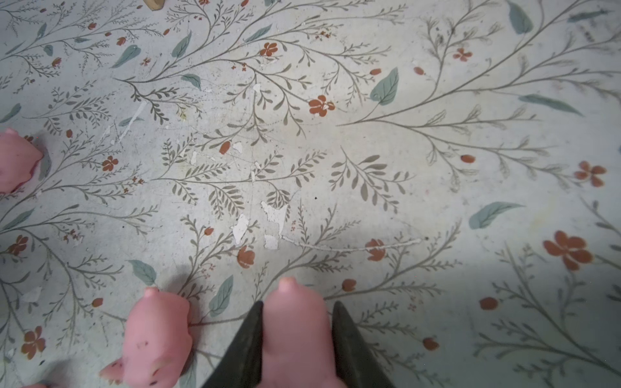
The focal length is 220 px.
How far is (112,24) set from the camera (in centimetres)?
24.1

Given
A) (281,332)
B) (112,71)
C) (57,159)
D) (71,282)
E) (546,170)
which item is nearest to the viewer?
(281,332)

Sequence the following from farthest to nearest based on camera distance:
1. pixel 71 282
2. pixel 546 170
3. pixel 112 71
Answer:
1. pixel 112 71
2. pixel 71 282
3. pixel 546 170

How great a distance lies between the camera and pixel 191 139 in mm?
176

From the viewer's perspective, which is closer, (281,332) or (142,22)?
(281,332)

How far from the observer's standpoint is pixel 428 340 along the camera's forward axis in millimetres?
113

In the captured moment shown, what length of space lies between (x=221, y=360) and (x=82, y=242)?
17.1cm

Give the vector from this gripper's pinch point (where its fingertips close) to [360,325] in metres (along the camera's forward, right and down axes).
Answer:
(0.026, 0.035, 0.020)

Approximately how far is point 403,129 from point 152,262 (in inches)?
7.58

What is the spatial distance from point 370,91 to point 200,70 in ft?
0.496

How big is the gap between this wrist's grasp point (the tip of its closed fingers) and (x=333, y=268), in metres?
0.043

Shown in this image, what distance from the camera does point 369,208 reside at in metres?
0.138

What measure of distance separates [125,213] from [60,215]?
0.197 ft

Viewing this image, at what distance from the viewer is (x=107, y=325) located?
142 millimetres

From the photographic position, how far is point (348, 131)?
15.6 cm

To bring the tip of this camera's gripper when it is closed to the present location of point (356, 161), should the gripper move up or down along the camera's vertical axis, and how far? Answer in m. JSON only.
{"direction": "up", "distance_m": 0.068}

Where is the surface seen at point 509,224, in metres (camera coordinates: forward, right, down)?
(0.123, 0.119, 0.019)

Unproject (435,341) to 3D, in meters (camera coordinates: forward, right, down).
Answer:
(0.113, 0.071, 0.074)

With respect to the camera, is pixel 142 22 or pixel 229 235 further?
pixel 142 22

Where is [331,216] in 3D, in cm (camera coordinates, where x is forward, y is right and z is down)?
(14.0, 2.1, 1.7)

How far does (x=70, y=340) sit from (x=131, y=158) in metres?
0.124

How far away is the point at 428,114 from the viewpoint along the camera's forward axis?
0.495 ft

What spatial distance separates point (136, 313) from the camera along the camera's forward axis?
0.118 meters

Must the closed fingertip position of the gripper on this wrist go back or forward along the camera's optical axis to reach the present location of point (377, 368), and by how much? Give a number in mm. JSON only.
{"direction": "back", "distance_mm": 31}

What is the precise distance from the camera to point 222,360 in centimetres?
6.4

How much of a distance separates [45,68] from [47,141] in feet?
0.323
